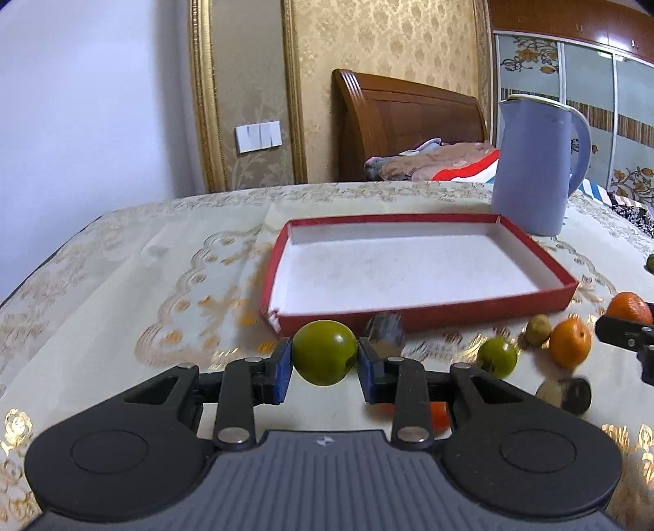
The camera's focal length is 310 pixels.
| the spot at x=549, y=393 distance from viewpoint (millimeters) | 159 |
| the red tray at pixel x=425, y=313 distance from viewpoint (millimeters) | 244 |
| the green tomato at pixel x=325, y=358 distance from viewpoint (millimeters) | 135 |
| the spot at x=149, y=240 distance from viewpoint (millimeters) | 471 |
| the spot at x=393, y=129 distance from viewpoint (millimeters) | 1354 |
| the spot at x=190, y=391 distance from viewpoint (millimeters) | 81 |
